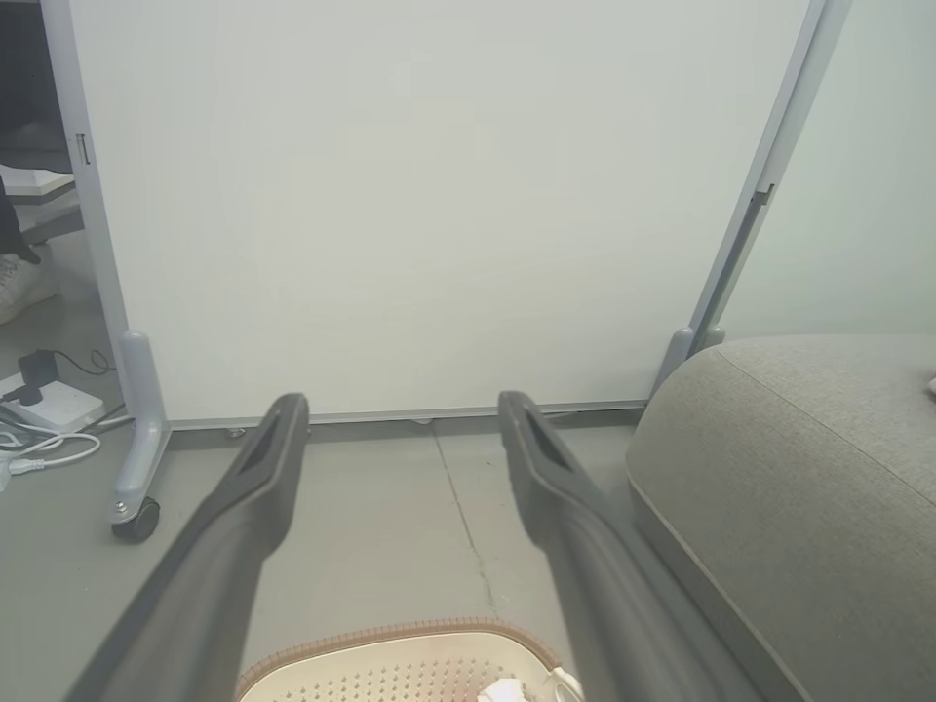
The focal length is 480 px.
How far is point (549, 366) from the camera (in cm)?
88.2
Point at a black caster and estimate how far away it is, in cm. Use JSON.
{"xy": [132, 529], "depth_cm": 62.8}
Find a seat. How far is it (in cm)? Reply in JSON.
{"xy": [32, 149], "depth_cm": 102.7}
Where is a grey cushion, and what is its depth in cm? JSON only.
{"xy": [829, 488], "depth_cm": 41.8}
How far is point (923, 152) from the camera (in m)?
0.79
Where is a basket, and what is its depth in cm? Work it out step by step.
Position in the image: (426, 661)
Edges: (264, 660), (558, 660)
Size in pixels = 558 − 264 = 294 px
Physical size ≈ 24.7 cm
Distance = focal length × physical size ÷ size in pixels = 480 × 24.7 ÷ 294 = 40.3 cm
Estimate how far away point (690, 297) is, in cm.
87.3
